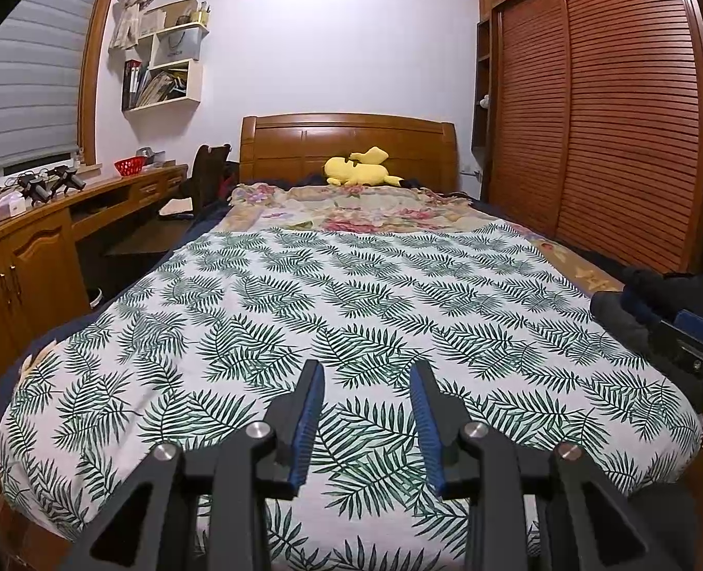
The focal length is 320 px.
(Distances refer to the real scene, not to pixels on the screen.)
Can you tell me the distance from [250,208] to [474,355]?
1.278 meters

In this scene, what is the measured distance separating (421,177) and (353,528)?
2081 millimetres

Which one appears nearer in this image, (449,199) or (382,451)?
(382,451)

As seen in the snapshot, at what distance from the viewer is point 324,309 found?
2.069ft

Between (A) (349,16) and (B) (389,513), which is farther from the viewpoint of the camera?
(A) (349,16)

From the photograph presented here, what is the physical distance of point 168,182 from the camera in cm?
170.0

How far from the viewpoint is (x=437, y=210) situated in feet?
5.078

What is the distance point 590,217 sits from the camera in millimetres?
945

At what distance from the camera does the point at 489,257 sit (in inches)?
36.33

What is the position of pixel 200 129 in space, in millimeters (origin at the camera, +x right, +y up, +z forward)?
(-1077, 1094, 1861)

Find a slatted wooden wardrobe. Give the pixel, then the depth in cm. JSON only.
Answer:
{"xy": [604, 125], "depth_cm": 77.9}

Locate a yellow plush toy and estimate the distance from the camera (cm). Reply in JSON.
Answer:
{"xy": [358, 171], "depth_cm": 182.3}

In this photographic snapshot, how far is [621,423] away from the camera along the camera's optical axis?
0.944ft

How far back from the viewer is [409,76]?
1852 mm

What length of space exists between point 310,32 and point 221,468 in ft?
7.897

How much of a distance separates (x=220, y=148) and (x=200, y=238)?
0.666 m

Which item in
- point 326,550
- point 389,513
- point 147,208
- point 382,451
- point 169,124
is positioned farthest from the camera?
point 169,124

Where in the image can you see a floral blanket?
(361, 207)

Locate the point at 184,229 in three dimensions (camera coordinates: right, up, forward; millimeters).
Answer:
(-806, 267, 1360)

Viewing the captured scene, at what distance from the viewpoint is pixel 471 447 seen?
0.074 m
